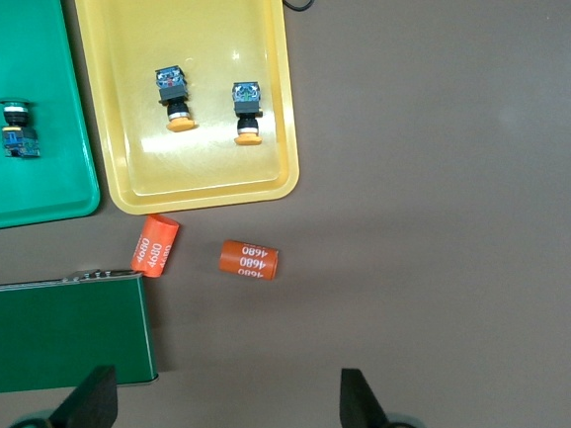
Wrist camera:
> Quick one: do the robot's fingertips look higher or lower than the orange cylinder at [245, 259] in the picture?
lower
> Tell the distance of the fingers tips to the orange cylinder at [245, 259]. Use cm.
37.7
